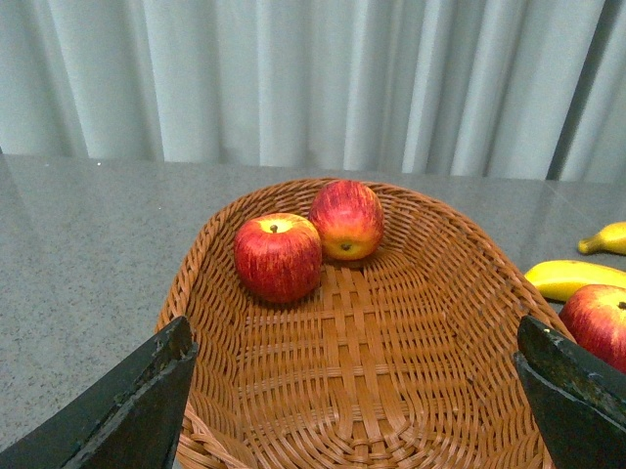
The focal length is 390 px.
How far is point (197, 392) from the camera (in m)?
0.201
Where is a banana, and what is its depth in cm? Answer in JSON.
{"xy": [558, 278], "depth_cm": 34.9}
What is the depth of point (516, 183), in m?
0.630
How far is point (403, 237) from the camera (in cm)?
39.8
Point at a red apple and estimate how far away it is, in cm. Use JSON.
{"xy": [277, 251], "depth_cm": 29.2}
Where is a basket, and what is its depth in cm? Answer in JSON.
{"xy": [385, 370], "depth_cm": 26.9}
